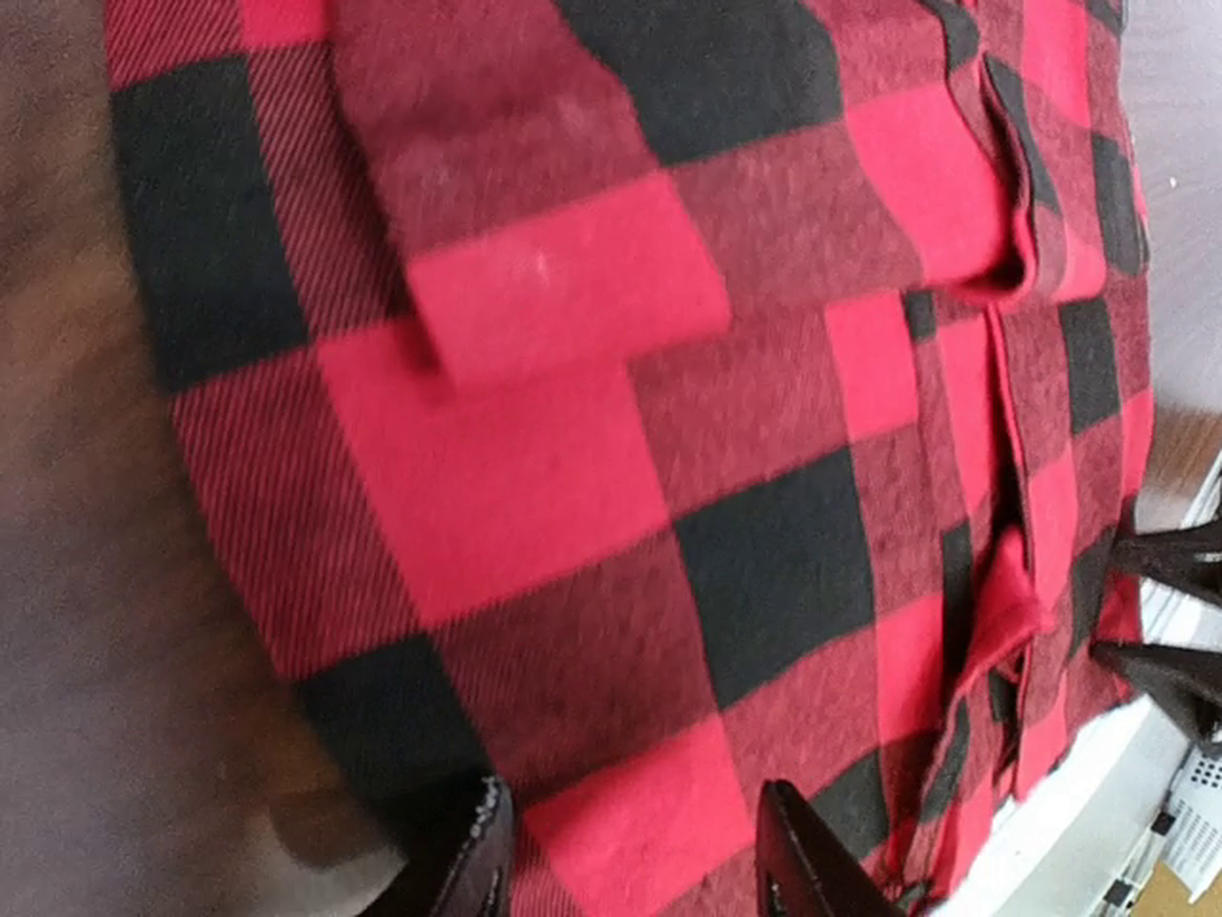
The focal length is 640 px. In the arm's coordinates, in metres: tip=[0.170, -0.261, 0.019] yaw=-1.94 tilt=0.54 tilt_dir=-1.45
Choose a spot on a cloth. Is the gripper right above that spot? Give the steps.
Cloth: at (631, 480)
Where the gripper would land: (612, 784)
Offset right in the image: about 0.004 m
Offset up in the image: about 0.052 m
Image right, in the arm's axes = (cos(yaw), sin(yaw)) = (cos(-1.94), sin(-1.94)) = (-0.361, -0.933)
Image up, in the arm's axes = (-sin(yaw), cos(yaw)) = (0.933, -0.361)
Move = offset right * image right + offset up * image up = 0.004 * (-0.361, -0.933) + 0.052 * (0.933, -0.361) = (0.047, -0.023) m
New position = tip + move = (0.170, -0.261) + (0.047, -0.023) = (0.217, -0.284) m
Distance to move = sqrt(0.047^2 + (-0.023)^2) = 0.052 m
Lined up (within 0.02 m)? 0.052 >= 0.02, so no
